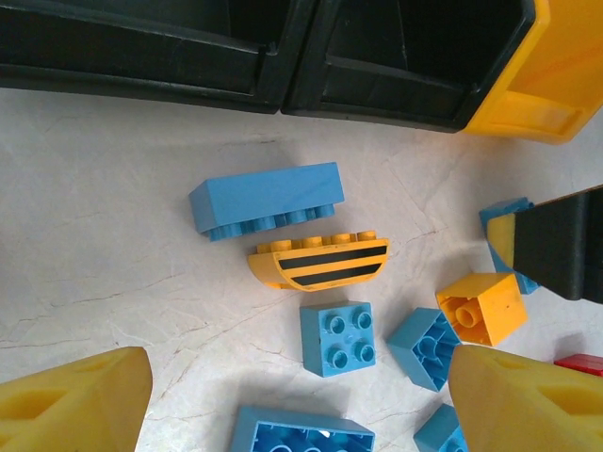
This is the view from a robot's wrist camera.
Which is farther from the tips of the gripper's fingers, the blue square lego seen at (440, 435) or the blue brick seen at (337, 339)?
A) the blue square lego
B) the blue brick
A
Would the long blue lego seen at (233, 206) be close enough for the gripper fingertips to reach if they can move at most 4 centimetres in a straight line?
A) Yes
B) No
B
